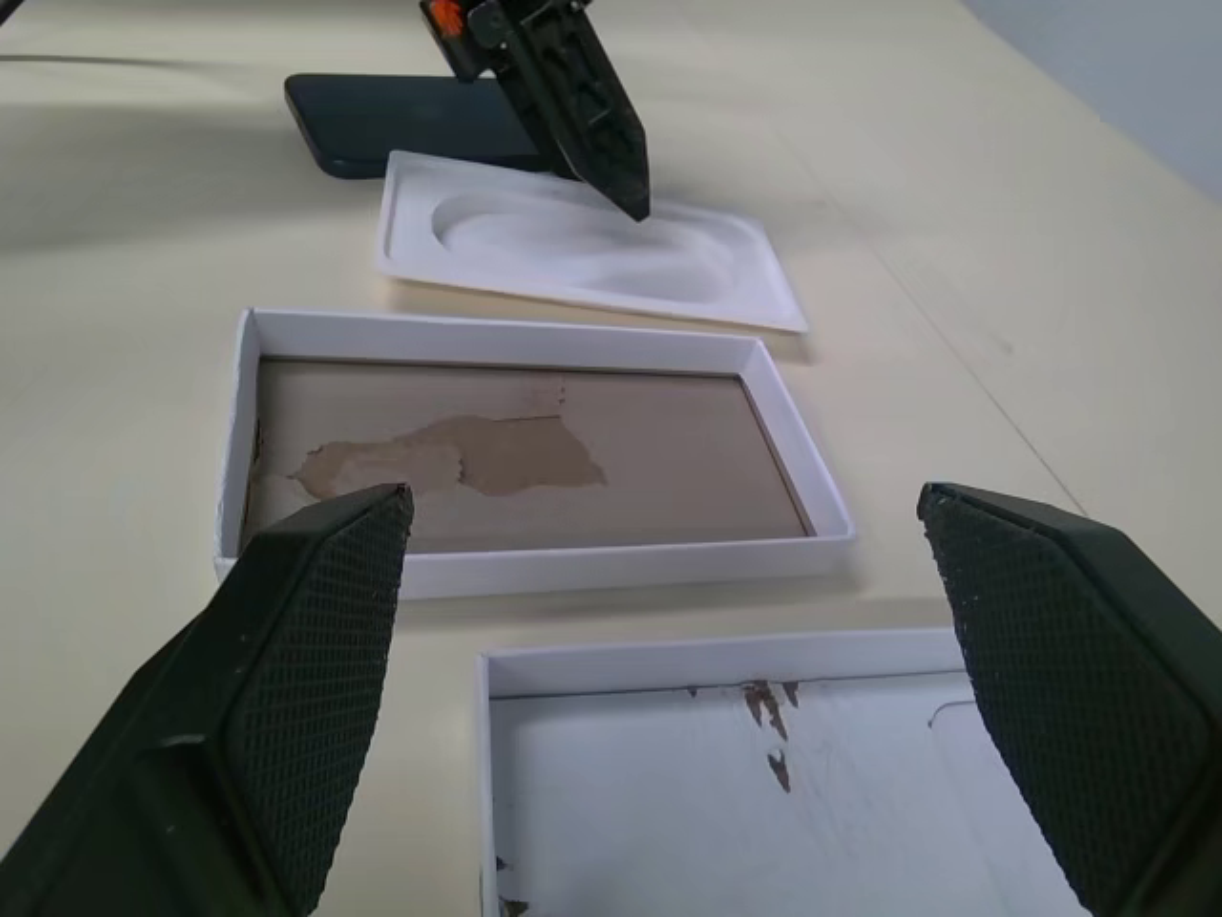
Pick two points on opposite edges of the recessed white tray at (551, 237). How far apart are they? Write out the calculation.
Actual size ~ 17.1 cm
Opposite edges: (381, 212), (782, 271)
Size in the image = sqrt((782 - 381)**2 + (271 - 212)**2) = 405 px
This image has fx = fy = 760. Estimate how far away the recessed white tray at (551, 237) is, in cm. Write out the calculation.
Depth = focal length * actual size / size in the image = 760 * 17.1 / 405 = 32.1 cm
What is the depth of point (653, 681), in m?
0.191
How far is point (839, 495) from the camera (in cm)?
23.4
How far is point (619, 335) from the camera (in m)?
0.263
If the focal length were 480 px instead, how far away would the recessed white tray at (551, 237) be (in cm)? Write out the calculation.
Depth = focal length * actual size / size in the image = 480 * 17.1 / 405 = 20.3 cm
